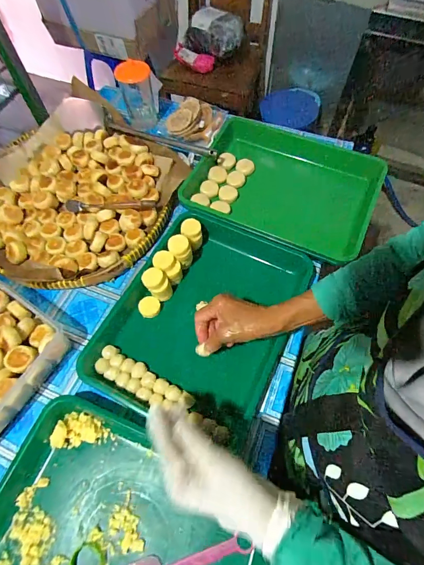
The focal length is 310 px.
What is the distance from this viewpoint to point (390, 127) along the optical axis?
1397 millimetres

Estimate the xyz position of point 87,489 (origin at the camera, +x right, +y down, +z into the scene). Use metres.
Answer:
(-0.173, 0.287, 0.433)

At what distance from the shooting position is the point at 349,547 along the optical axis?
0.262 metres

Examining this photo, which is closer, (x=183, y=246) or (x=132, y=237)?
(x=183, y=246)

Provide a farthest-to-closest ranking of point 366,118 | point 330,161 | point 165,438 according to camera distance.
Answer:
point 366,118, point 330,161, point 165,438

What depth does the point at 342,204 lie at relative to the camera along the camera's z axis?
70.6 cm

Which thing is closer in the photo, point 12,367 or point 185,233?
point 12,367

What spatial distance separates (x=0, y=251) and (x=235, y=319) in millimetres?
494

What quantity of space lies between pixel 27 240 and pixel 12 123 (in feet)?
3.106

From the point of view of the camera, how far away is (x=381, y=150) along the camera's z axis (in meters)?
1.483

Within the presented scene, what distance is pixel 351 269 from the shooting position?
38.4cm

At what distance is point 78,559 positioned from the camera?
392mm

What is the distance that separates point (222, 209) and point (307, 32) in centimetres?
110.7

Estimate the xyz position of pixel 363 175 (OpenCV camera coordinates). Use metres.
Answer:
(0.318, -0.223, 0.652)

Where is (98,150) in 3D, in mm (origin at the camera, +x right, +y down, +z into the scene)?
(-248, -288, 683)

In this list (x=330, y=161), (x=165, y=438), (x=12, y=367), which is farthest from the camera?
(x=330, y=161)

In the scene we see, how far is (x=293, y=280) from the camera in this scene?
0.572 meters

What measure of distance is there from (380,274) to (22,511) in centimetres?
55.6

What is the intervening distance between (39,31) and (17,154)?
177.2 centimetres

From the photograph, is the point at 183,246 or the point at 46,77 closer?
the point at 183,246

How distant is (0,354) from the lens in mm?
485

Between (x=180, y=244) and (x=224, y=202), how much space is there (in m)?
0.158

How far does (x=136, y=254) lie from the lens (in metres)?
0.589
